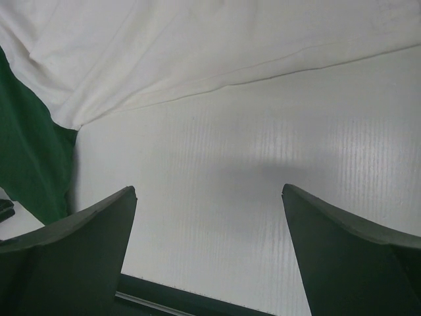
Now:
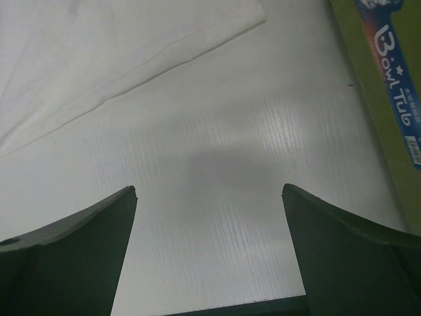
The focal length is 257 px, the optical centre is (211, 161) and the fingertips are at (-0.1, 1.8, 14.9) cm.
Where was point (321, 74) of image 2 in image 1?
out of view
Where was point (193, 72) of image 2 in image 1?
[319, 80]
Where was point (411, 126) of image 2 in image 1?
out of view
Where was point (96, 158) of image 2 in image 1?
[198, 136]
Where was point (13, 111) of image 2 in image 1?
[143, 75]
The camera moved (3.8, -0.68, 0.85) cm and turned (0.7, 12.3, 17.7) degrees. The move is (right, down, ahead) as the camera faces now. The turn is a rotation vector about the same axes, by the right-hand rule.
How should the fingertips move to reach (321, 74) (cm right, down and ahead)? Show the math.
Same point in image 1: out of view, so can't triangulate
Depth ≈ 22.2 cm
Right of the camera = (x − centre x) × depth ÷ focal length = (321 − 211) × 22.2 ÷ 257 = 9.5 cm
Down from the camera = (y − centre y) × depth ÷ focal length = (74 − 161) × 22.2 ÷ 257 = -7.5 cm
From the fingertips = (right, down, depth) − fingertips = (9.5, -7.5, 22.2) − (-0.1, 1.8, 14.9) = (9.6, -9.3, 7.3) cm
Between the fingers? no
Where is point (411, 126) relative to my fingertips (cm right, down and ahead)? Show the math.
Same point in image 1: out of view, so can't triangulate
Depth ≈ 14.9 cm
Right of the camera = (x − centre x) × depth ÷ focal length = (411 − 211) × 14.9 ÷ 257 = 11.6 cm
Down from the camera = (y − centre y) × depth ÷ focal length = (126 − 161) × 14.9 ÷ 257 = -2.0 cm
From the fingertips = (right, down, depth) − fingertips = (11.6, -2.0, 14.9) − (-0.1, 1.8, 14.9) = (11.7, -3.8, 0.0) cm
Between the fingers? no
